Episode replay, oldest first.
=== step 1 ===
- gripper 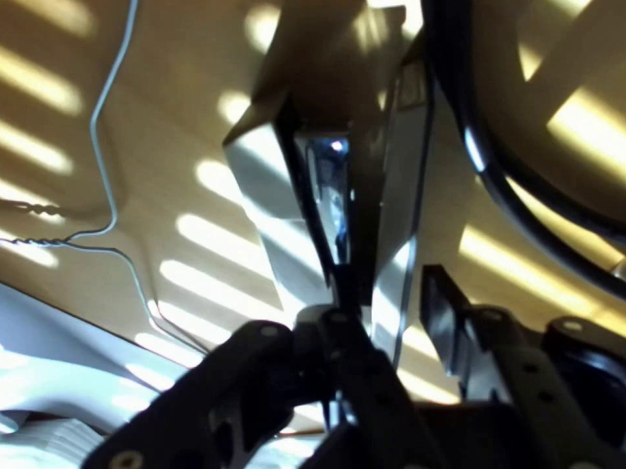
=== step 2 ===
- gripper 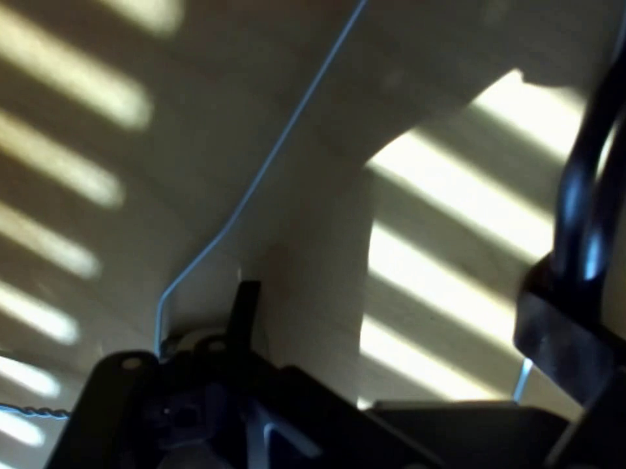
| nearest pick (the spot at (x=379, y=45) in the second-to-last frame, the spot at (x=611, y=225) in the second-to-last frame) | The spot at (x=379, y=45) in the second-to-last frame. |
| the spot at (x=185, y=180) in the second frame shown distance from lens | 150 millimetres. |
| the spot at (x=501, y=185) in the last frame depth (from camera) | 142 millimetres. |
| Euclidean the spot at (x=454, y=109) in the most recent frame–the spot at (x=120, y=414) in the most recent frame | 113 millimetres. |
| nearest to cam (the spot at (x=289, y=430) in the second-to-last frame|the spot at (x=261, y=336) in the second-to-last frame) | The spot at (x=261, y=336) in the second-to-last frame. |
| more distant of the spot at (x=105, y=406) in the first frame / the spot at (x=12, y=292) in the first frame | The spot at (x=105, y=406) in the first frame. |
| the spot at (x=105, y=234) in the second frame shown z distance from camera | 160 millimetres. |
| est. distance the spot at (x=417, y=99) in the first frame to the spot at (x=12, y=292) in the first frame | 223 millimetres. |
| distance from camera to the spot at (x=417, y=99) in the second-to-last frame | 140 millimetres. |
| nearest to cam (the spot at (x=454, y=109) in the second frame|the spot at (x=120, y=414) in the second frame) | The spot at (x=120, y=414) in the second frame. |
